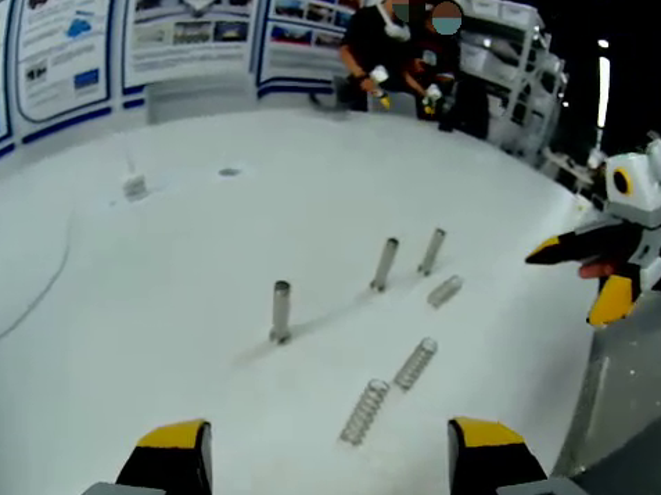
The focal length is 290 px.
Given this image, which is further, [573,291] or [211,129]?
[211,129]

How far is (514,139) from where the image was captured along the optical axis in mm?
2206

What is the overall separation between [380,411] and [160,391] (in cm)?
16.3

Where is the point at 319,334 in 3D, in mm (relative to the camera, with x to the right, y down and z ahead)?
(-9, 72, 237)

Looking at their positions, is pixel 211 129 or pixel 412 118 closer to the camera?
pixel 211 129

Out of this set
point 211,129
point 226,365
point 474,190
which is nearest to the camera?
point 226,365

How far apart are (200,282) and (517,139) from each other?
9.694 ft

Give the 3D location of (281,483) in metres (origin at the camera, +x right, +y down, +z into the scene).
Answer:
(-0.029, 0.141, 0.135)

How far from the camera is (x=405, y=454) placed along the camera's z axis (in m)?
0.160

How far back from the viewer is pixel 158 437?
2.90 inches

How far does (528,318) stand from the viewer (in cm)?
29.7

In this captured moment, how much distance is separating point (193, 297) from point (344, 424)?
0.567 ft

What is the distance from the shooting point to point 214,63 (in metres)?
1.688

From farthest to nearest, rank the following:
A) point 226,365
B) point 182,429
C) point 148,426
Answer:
point 226,365, point 148,426, point 182,429

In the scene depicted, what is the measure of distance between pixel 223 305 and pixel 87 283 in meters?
0.164

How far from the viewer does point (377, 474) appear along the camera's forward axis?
14.6cm

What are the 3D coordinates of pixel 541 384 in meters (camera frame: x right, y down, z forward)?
(0.215, 0.129, 0.217)

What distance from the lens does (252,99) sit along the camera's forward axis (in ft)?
3.326

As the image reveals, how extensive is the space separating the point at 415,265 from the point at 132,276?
1.040ft

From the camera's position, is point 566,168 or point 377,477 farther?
point 566,168

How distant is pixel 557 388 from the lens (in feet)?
0.698

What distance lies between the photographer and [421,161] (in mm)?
744

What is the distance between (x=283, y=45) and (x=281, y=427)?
2487 millimetres
